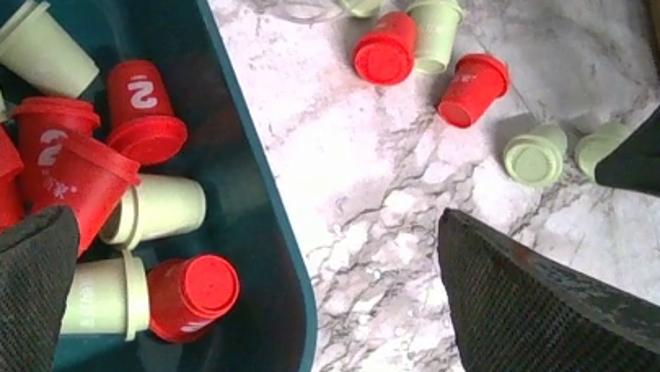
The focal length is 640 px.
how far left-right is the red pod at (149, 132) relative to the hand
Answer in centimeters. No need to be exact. 4 left
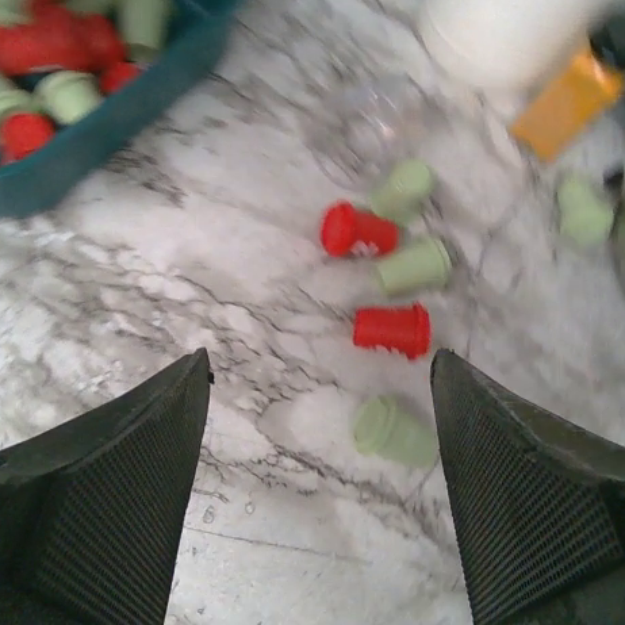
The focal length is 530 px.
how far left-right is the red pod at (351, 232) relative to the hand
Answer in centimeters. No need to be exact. 2 right
